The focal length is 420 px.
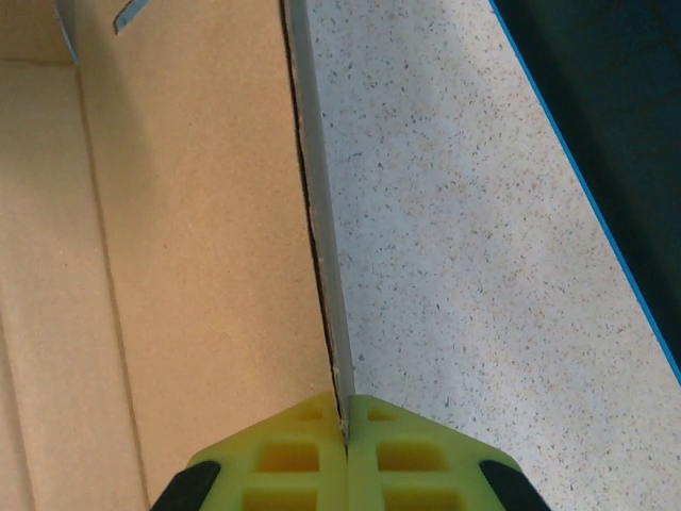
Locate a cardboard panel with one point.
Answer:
(192, 266)

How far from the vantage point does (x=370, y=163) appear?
0.962ft

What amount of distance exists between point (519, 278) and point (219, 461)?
1.038 feet

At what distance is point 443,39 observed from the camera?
322 mm

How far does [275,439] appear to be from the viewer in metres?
0.072

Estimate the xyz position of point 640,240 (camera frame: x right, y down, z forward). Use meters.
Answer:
(0.270, -0.018, 0.374)

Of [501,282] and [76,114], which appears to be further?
[501,282]

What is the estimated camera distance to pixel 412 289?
29.9cm

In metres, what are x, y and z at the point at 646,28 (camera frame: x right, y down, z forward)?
(0.211, -0.161, 0.287)

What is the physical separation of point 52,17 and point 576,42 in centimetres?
35.2

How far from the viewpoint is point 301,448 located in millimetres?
72

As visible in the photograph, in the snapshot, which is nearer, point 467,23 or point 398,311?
point 398,311

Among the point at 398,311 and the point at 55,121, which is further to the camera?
the point at 398,311

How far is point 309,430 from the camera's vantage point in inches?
2.90

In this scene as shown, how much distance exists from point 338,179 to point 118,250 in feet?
0.468

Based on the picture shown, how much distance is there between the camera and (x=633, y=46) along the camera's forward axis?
0.978 feet

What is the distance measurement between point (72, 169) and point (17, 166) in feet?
0.084

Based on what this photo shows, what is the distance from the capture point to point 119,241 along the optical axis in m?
0.232
